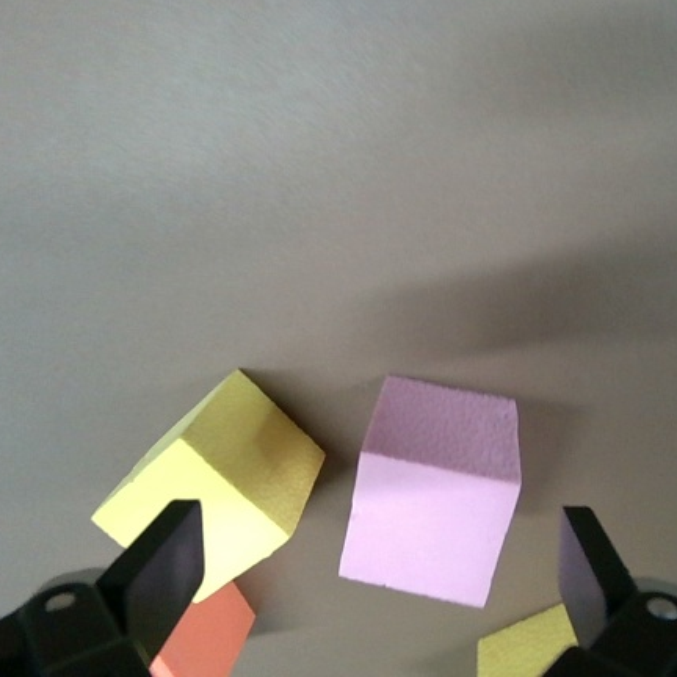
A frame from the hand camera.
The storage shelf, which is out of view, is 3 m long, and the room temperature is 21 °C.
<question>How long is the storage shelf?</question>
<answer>3 m</answer>
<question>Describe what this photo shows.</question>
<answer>Several coloured foam-like blocks lie on a plain grey surface, seen from a camera near a gripper. A yellow block and a light purple one are in full or nearly full view, while an orange-red one and another yellow one are partly cut off at the bottom. Two black gripper fingers reach in from the lower corners.</answer>
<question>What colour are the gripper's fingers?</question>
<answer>Black</answer>
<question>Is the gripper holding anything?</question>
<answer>No, its fingers are apart and nothing is gripped between them.</answer>
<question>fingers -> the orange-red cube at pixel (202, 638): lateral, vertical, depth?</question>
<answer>Left: 0.096 m, down: 0.111 m and forward: 0.122 m</answer>
